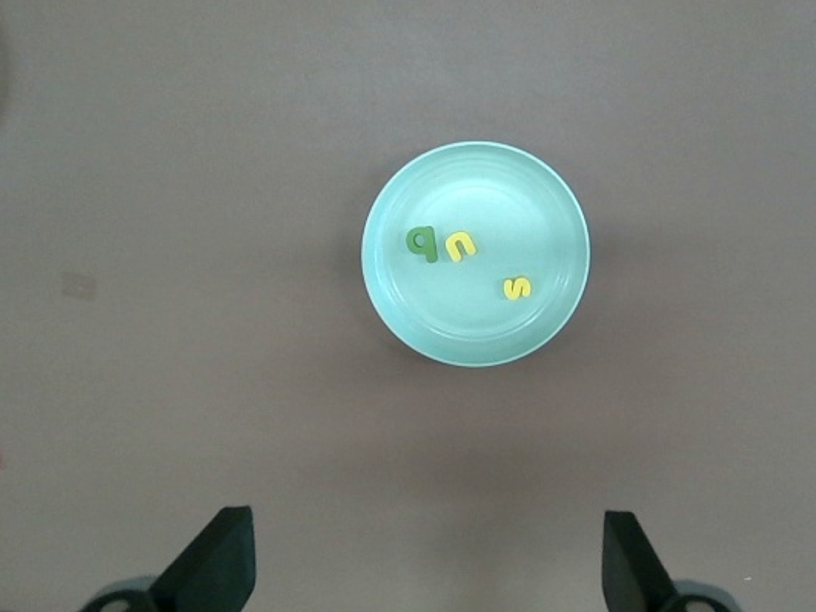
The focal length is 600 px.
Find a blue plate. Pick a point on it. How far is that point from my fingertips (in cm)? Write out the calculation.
Where the fingertips would meet: at (434, 526), depth ≈ 16.4 cm
Blue plate: at (475, 246), depth ≈ 53.2 cm
Forward = object depth − fingertip depth = 53.2 − 16.4 = 36.8 cm
Right of the fingertips ≈ 1.2 cm
Down from the fingertips ≈ -11.6 cm
Total distance = √(forward² + right² + down²) = √(36.8² + 1.2² + (-11.6)²) = 38.6 cm
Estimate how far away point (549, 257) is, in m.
0.54
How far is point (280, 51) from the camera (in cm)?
49.3
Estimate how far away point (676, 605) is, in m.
0.11
